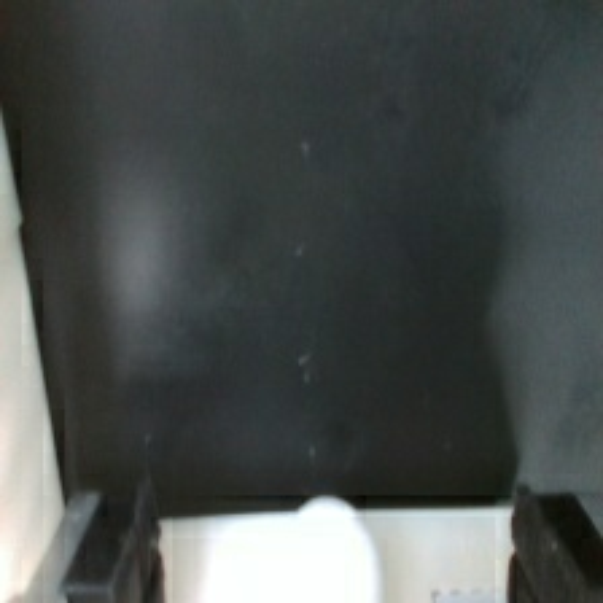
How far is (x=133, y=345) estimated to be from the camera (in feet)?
0.30

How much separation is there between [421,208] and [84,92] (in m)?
0.07

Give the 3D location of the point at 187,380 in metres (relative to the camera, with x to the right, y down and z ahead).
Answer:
(-0.026, 0.011, 0.094)

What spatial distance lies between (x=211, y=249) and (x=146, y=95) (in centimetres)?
2.0

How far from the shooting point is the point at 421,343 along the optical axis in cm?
9.7

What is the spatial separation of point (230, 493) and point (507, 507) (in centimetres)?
6.9

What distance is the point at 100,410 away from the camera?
3.73 inches

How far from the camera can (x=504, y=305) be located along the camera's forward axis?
96 mm

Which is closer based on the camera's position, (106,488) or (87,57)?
(87,57)

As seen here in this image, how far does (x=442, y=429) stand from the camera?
0.10 m

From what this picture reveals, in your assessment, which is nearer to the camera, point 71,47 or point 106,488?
point 71,47

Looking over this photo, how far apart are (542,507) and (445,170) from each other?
39 mm

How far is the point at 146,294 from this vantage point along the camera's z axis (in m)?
0.09

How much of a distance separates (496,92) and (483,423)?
46 millimetres

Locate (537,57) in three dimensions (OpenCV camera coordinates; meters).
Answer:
(0.044, -0.025, 0.081)

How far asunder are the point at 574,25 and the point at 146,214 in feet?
0.27

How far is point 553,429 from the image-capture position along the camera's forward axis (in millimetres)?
108

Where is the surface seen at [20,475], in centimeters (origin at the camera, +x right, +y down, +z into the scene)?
(-5.7, 2.0, 8.5)

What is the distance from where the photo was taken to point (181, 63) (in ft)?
0.25

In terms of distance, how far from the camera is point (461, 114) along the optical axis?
0.270ft
